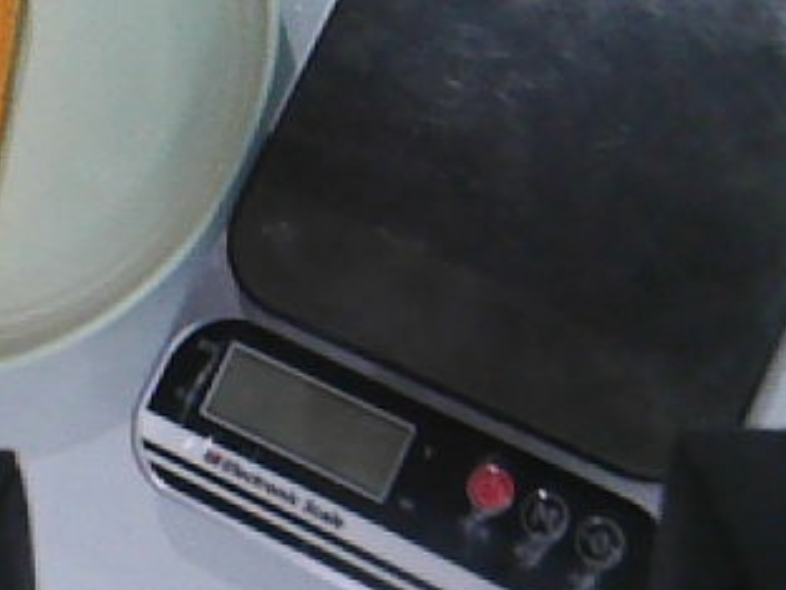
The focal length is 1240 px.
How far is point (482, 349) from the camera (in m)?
0.305
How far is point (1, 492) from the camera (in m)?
0.103
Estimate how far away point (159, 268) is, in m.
0.330
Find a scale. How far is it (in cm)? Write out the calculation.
Location: (560, 160)
Edges: (266, 143), (774, 353)
Span in the image = √((774 - 266)² + (353 - 143)²) = 550 px
Actual span ≈ 13.4 cm
Depth = focal length × actual span / span in the image = 1240 × 13.4 / 550 = 30.2 cm
